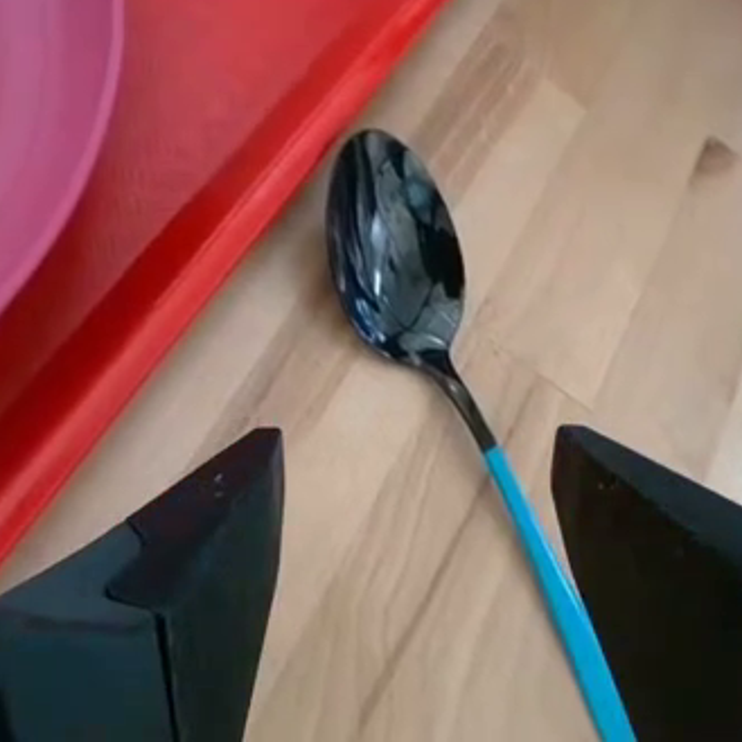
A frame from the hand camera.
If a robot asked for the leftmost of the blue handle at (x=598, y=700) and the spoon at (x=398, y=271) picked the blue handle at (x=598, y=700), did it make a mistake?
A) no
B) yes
B
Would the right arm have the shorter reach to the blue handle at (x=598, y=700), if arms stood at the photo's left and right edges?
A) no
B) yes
B
